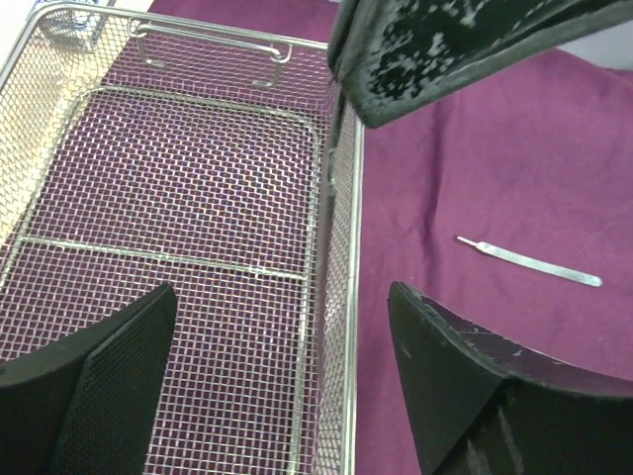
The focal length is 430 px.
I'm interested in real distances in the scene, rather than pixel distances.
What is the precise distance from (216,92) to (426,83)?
13.60 inches

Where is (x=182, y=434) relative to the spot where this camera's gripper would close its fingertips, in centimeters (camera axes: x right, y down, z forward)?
(-7.2, 10.4, 11.1)

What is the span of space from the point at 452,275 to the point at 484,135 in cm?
15.4

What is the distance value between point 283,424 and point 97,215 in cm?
20.1

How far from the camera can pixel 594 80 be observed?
1.546ft

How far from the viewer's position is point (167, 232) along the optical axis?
0.31m

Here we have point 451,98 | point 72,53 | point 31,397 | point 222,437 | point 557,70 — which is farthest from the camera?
point 557,70

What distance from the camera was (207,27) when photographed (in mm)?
317

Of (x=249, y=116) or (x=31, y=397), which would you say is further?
(x=249, y=116)

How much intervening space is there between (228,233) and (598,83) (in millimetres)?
423

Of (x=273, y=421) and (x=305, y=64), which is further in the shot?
(x=305, y=64)

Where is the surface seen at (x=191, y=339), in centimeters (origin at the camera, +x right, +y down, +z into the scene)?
(-8.6, 7.0, 28.5)

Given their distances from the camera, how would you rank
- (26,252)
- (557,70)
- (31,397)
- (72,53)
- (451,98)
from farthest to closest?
(557,70), (451,98), (72,53), (26,252), (31,397)

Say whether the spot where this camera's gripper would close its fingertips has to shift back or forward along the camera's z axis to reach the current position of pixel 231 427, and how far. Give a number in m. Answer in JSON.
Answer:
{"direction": "forward", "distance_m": 0.117}

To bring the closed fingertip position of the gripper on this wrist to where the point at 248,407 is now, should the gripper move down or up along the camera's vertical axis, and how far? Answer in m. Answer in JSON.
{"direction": "down", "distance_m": 0.090}

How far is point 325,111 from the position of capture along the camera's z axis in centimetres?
38.7

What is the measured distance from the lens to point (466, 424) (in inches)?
3.48

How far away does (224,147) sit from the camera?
35.4cm

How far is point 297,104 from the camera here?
0.39 meters

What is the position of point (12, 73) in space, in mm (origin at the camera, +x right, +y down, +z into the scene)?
(-209, -113, 275)

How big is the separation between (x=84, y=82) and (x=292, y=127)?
0.18 meters

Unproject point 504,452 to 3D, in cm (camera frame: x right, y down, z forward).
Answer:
(3.1, 3.6, 7.4)

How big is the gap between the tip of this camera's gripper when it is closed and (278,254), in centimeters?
17.5

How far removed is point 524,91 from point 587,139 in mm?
76

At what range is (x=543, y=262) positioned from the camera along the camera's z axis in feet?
1.20

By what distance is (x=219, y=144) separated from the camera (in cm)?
35.6
